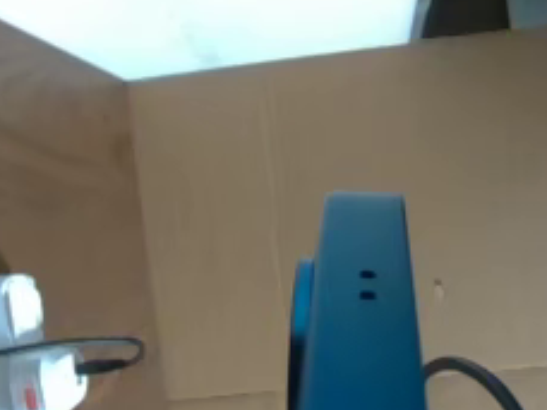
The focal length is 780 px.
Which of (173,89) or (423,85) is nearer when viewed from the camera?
(423,85)

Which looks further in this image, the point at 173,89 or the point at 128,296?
the point at 173,89

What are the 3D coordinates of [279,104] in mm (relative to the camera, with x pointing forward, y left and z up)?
(964, -10, 120)

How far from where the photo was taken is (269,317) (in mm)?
968

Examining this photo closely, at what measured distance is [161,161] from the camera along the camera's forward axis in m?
0.997

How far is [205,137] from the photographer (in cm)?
98.5

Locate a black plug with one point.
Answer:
(113, 353)

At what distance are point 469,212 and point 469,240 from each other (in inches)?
1.34

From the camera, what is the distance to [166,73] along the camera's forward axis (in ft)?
3.203

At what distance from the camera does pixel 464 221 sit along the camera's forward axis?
912 mm

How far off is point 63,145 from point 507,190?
49.3 cm

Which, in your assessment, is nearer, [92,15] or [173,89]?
[92,15]

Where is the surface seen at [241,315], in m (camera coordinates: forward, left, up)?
(0.977, 0.039, -0.139)

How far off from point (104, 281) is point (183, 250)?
0.544 feet

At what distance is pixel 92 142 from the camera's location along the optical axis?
2.817ft

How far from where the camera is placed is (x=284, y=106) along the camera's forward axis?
96.2 centimetres

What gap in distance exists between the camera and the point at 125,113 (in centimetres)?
99.5
